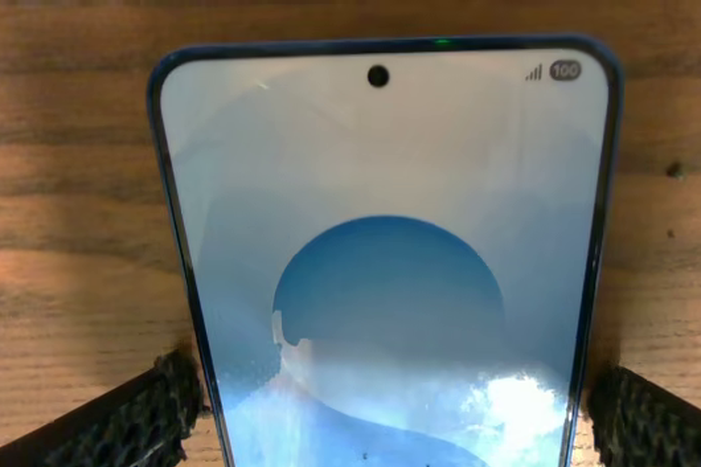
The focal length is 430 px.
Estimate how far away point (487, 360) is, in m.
0.088
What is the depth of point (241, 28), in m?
0.072
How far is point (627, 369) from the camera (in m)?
0.090
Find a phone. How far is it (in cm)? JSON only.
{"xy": [388, 166], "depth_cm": 7.5}
